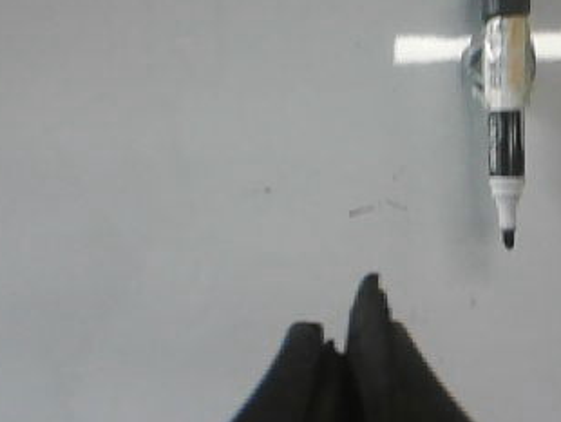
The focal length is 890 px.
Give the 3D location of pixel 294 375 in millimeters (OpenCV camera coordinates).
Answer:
(2, 20, 109)

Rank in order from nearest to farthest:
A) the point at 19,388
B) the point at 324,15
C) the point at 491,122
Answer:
1. the point at 491,122
2. the point at 324,15
3. the point at 19,388

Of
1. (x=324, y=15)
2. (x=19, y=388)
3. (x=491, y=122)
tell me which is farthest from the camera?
(x=19, y=388)

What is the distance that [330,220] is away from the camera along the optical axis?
387 mm

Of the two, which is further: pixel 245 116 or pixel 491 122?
pixel 245 116

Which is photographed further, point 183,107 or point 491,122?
point 183,107

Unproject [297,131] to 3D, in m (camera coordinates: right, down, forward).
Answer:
(0.007, -0.035, 0.384)

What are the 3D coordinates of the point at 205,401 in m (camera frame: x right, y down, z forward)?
(-0.033, 0.084, 0.400)

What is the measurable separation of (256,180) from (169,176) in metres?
0.038

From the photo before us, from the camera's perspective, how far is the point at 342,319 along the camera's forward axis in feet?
1.285

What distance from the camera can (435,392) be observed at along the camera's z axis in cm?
10.1

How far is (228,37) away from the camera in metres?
0.382

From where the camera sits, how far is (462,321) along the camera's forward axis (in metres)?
0.388

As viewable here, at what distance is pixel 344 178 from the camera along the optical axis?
385 millimetres

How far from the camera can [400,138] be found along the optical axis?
1.251 ft

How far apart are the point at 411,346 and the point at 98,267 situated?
300mm

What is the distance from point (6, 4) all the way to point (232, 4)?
0.315ft

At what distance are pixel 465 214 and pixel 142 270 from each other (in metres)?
0.144

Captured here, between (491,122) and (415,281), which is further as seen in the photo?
(415,281)

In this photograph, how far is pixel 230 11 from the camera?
0.381 m

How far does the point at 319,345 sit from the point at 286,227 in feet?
0.891

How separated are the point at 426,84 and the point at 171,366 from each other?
6.58 inches

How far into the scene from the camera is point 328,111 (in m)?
0.382
